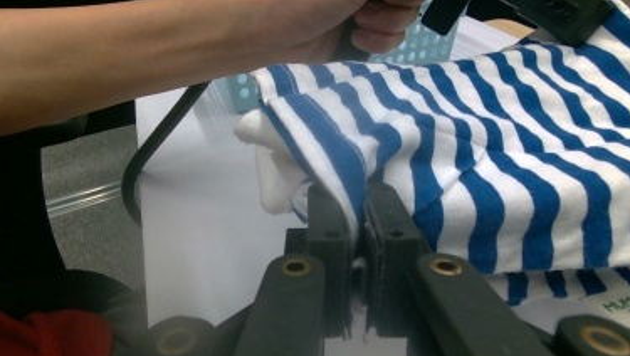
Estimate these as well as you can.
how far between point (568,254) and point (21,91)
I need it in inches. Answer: about 11.4 in
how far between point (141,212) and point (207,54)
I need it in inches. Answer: about 5.4 in
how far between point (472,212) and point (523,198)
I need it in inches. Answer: about 0.6 in
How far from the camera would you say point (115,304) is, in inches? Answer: about 15.2 in
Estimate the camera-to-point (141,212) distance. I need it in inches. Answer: about 11.2 in
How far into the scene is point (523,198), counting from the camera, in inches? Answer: about 4.3 in
